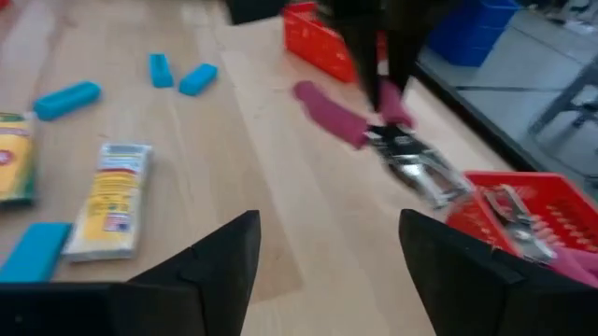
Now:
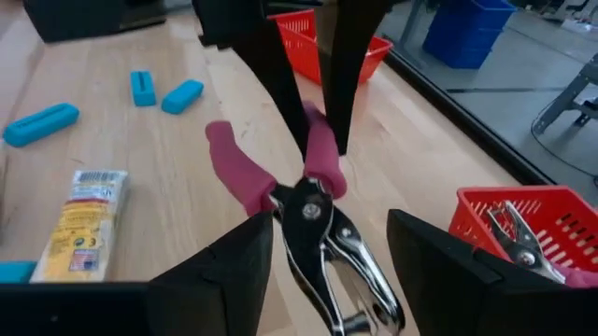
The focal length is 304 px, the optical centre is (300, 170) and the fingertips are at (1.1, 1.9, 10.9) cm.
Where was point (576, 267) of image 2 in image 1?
[567, 247]
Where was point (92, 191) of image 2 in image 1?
[120, 162]
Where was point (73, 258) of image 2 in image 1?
[107, 220]
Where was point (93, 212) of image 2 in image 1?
[123, 181]
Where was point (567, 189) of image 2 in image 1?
[558, 176]
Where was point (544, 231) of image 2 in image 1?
[538, 216]
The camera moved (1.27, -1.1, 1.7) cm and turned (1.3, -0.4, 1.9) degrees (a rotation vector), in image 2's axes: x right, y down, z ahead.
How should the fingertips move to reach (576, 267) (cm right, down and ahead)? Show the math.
Match in image 1: (567, 247)
Lens distortion: small
Corrected for the turn = (567, 247) rotated by (-1.3, 0.4, -1.9) degrees = (575, 246)
Shift in y = 246 − 267 = -21 px
Pixels from centre = 246 − 170 = 76 px
Depth = (focal length × move down − pixels from centre × move ahead) / shift = (304 × (-1.1) − 76 × 1.7) / (-21) = (-334.4 − 129.2) / (-21) = -463.6 / (-21) = 22.1 cm
Right of the camera ≈ 20.3 cm
Down from the camera ≈ 7.1 cm
Offset = (right, down, depth) − fingertips = (20.3, 7.1, 22.1) − (1.1, 1.9, 10.9) = (19.2, 5.2, 11.2) cm
Is that point where the fingertips would close? no
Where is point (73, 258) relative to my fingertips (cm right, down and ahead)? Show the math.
Match in image 1: (107, 220)
Lens distortion: small
Corrected for the turn = (107, 220) rotated by (-1.3, 0.4, -1.9) degrees = (111, 233)
Shift in x = 111 − 73 = 38 px
Pixels from centre = 111 − 300 = -189 px
Depth = (focal length × move right − pixels from centre × move ahead) / shift = (304 × 1.27 − (-189) × 1.7) / 38 = (386.08 − (-321.3)) / 38 = 707.38 / 38 = 18.6 cm
Right of the camera ≈ -14.1 cm
Down from the camera ≈ 5.4 cm
Offset = (right, down, depth) − fingertips = (-14.1, 5.4, 18.6) − (1.1, 1.9, 10.9) = (-15.2, 3.5, 7.7) cm
Is that point where the fingertips would close? no
